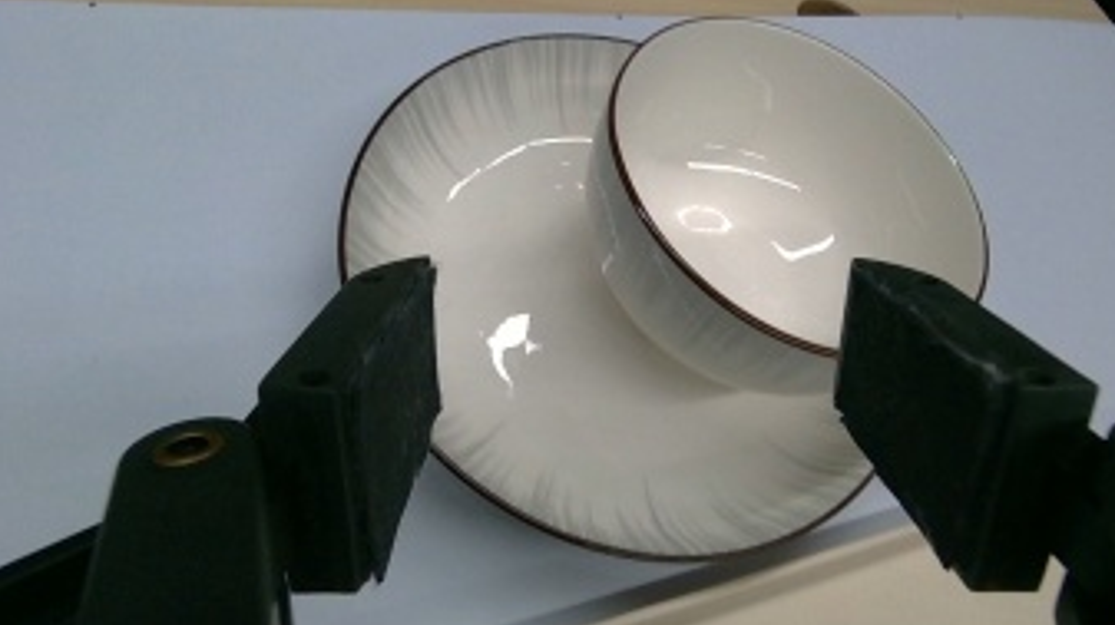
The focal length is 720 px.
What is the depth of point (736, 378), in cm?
18.7
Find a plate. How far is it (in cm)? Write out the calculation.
Position in the image: (663, 467)
Edge pixels: (433, 70), (706, 557)
Size in pixels = sqrt((706 - 433)^2 + (557 - 70)^2) = 558 px
True size ≈ 16.8 cm
Distance from the camera = focal length * true size / size in pixels = 720 * 16.8 / 558 = 21.7 cm
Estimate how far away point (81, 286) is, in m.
0.199
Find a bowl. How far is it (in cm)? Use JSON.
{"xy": [775, 170], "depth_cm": 24.4}
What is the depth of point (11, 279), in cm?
19.4
